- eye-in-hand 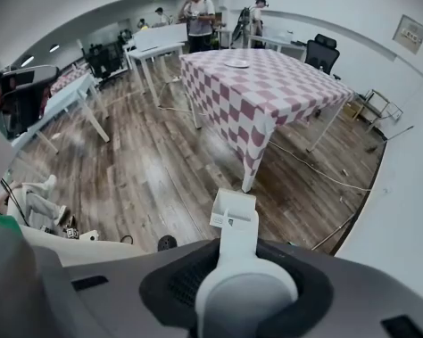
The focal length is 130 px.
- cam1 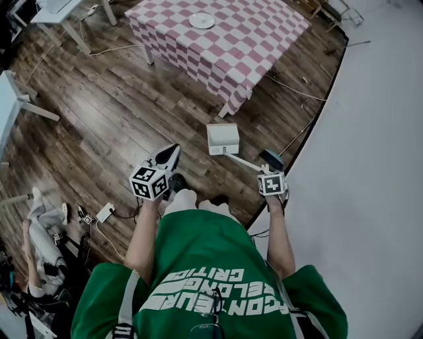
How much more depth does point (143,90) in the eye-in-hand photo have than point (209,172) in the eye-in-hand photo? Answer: Looks like 101.3cm.
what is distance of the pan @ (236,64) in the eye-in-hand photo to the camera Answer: The pan @ (236,64) in the eye-in-hand photo sits about 67.4cm away.
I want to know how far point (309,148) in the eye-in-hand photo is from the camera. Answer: The camera is 118.9cm from point (309,148) in the eye-in-hand photo.
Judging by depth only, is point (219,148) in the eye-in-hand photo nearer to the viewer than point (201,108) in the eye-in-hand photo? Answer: Nope.
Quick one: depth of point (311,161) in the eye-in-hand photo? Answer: Point (311,161) in the eye-in-hand photo sits about 113.9cm away.
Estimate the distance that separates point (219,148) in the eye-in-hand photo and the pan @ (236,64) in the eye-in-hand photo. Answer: About 76.2cm apart.
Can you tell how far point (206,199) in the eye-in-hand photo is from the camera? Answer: Estimated at 103.0cm.
